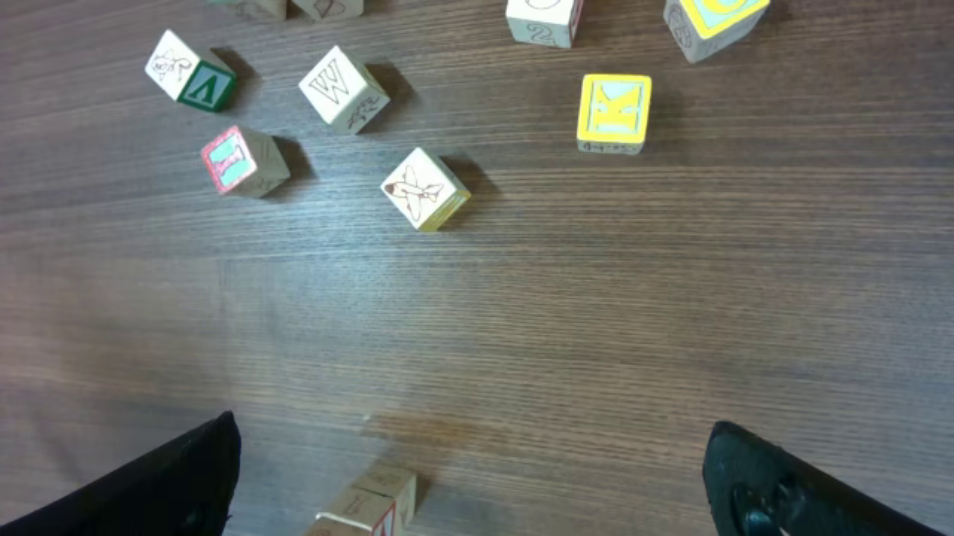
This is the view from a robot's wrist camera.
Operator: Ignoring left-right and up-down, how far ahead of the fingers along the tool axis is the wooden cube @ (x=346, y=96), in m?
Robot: 0.194 meters
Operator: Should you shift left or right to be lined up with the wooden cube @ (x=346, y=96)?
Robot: left
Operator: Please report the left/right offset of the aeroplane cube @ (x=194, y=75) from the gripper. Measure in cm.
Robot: 16.3 centimeters to the left
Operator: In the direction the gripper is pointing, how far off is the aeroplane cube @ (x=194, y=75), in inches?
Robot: 8.9 inches
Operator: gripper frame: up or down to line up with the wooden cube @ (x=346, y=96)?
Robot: up
